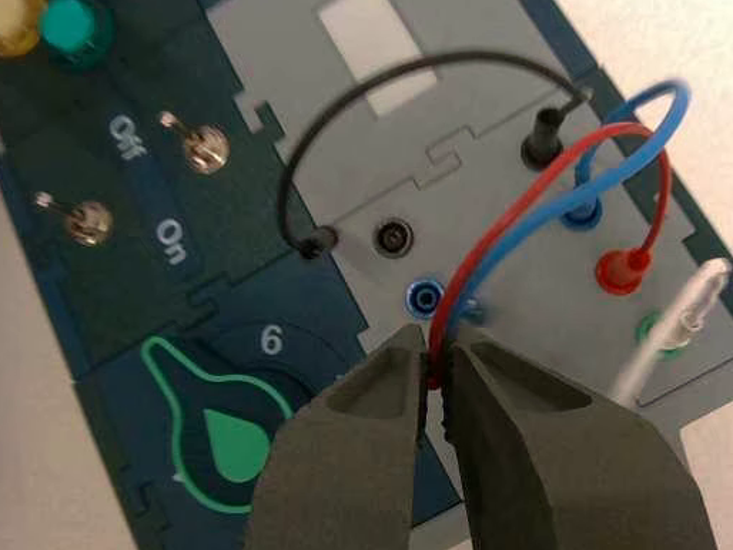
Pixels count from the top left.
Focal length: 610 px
the green knob z-depth (metres)	0.229
required jaw opening for the green knob (metres)	0.028
